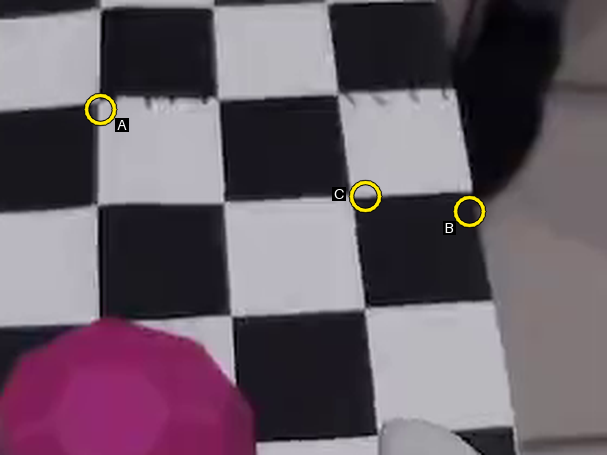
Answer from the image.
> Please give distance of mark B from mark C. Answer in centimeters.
about 1.7 centimetres
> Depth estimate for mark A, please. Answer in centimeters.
about 19.5 centimetres
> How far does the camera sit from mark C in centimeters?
about 18.9 centimetres
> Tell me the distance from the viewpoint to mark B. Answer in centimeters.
about 18.9 centimetres
